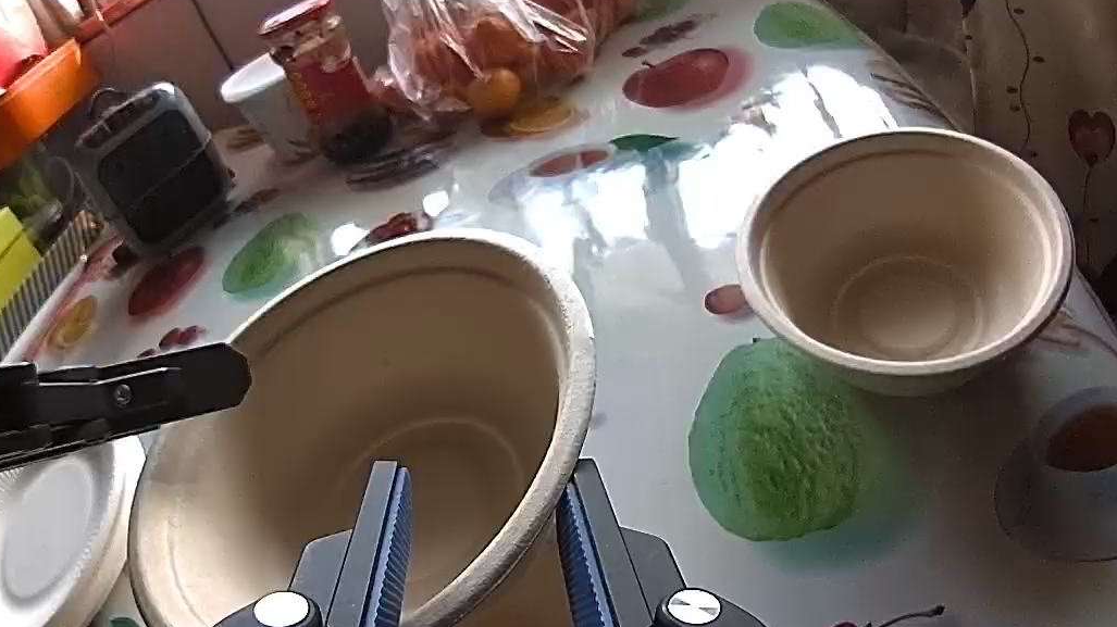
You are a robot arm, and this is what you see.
### What is the true 3D distance from the bowl at 906,258 to the red-lidded jar at 308,41?
(A) 17.2 inches
(B) 8.8 inches
(C) 2.3 inches
(D) 4.5 inches
A

### How far should the jaws open to grab the red-lidded jar?
(A) 2.2 inches
(B) 1.5 inches
A

### Which one is less deep in the scene, the bowl at 906,258 or the red-lidded jar?
(A) the bowl
(B) the red-lidded jar
A

